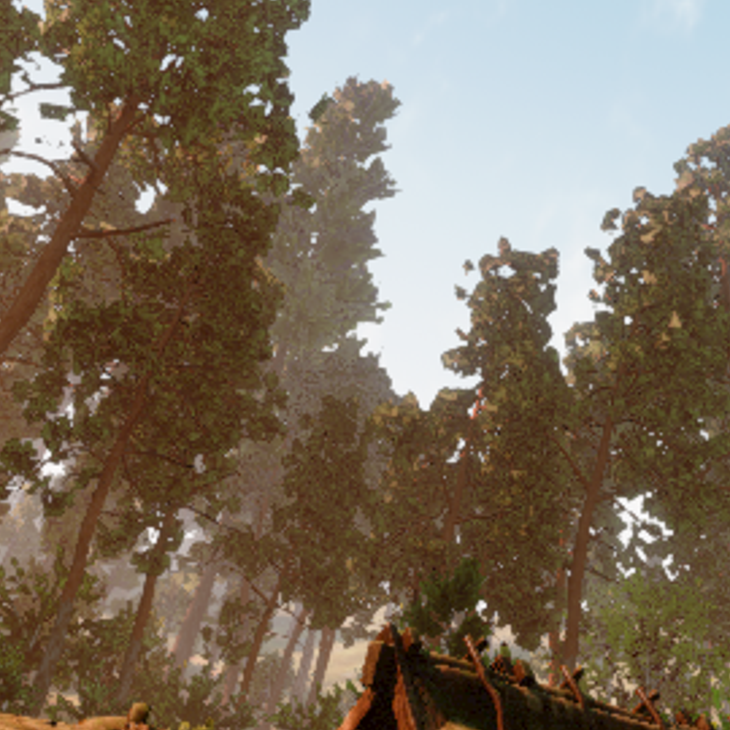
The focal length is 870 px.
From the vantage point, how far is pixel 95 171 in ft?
146

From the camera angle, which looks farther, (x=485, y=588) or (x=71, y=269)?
(x=485, y=588)

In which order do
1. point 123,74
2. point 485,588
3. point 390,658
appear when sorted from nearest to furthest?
point 390,658, point 123,74, point 485,588

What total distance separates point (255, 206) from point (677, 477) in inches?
1219

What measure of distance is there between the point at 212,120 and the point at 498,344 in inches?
1032

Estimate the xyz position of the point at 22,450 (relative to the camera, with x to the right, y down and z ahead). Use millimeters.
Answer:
(-14114, 3214, 38018)

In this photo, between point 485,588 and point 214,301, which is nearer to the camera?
point 214,301

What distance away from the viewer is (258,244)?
158ft

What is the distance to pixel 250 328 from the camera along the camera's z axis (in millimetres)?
47088

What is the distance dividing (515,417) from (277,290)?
17405mm

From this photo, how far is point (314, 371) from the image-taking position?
79799 mm

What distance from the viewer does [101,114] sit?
50482 mm

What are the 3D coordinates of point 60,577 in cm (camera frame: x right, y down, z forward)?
(-1442, 975, 4457)

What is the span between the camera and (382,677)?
1296 cm

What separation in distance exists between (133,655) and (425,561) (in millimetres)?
17140

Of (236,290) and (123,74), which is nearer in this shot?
(123,74)

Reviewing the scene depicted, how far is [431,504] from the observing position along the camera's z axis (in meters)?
62.4

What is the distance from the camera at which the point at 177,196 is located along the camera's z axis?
180 feet

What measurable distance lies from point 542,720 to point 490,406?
40675mm

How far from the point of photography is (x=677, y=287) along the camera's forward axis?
185 feet

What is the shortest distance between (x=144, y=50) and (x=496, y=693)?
123 ft

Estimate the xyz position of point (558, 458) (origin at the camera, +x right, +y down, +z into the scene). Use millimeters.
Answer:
(13448, 6047, 60250)

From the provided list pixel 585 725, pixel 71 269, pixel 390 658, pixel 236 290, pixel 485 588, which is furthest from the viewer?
pixel 485 588
